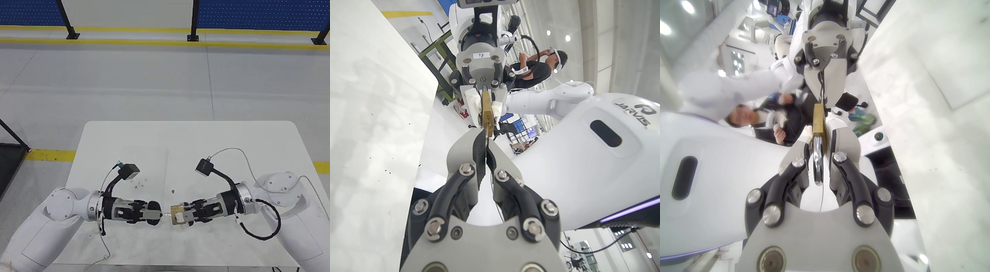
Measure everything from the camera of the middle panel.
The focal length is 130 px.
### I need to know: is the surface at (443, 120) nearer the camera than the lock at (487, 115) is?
no

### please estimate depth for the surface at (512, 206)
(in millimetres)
76 mm

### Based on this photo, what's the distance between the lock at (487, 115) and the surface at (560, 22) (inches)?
227.2 in

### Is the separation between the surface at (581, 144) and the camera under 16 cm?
no

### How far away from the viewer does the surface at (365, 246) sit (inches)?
6.1 in

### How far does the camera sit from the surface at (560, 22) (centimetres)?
413.7 cm

